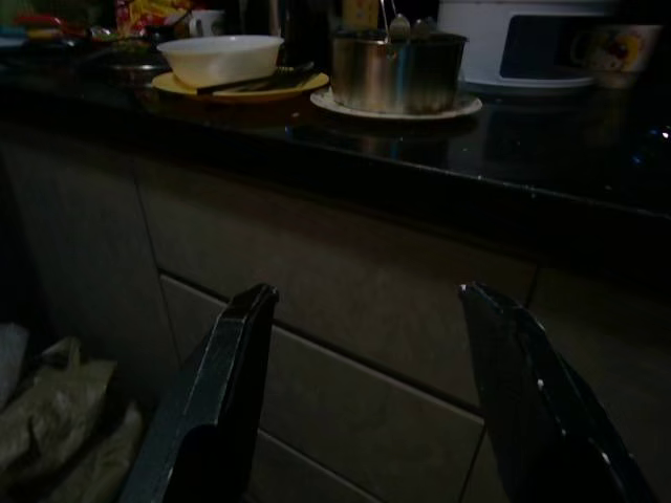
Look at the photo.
How long would a straight line from point column 402, row 308 to point column 69, row 40 be in inches? Roughly 35.4 inches
What is the depth value of point column 69, row 40 in inches? Roughly 33.8 inches
From the camera, how far is point column 394, row 275 in inches? Roughly 15.0 inches
How far does point column 159, row 340 lie from the point of view of this shot in inches? Roughly 27.2 inches
How far is point column 488, row 67 from where the picture was taken in inches? Roughly 21.9 inches
